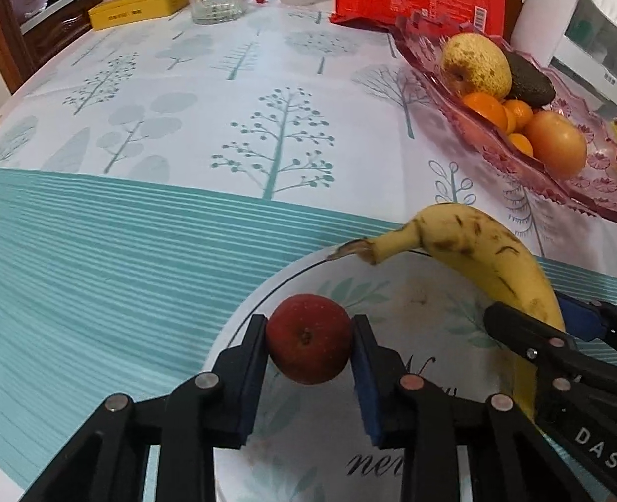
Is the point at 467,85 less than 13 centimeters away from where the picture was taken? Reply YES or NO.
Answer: NO
